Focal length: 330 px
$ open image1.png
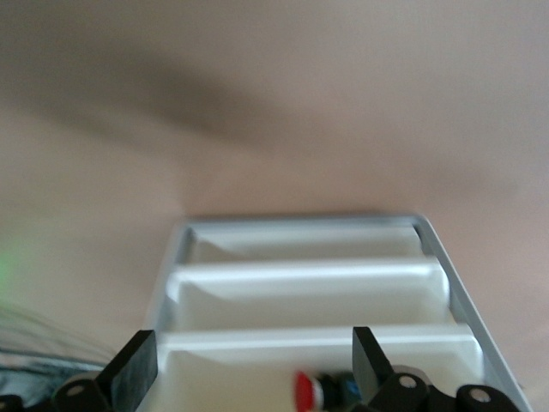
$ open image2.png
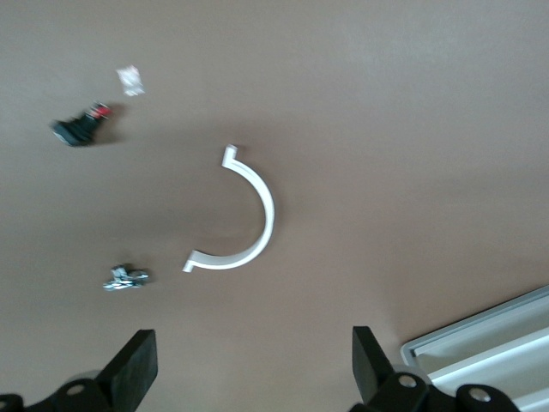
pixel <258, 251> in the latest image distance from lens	468 millimetres
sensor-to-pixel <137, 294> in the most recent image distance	524 millimetres
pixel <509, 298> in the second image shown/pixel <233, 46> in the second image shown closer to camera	pixel <233, 46> in the second image shown
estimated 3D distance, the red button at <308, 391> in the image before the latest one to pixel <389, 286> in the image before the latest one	124 millimetres
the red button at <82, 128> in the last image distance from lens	405 millimetres
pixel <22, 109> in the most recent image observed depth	430 millimetres
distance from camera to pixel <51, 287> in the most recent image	526 millimetres
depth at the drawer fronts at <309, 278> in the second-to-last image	324 millimetres
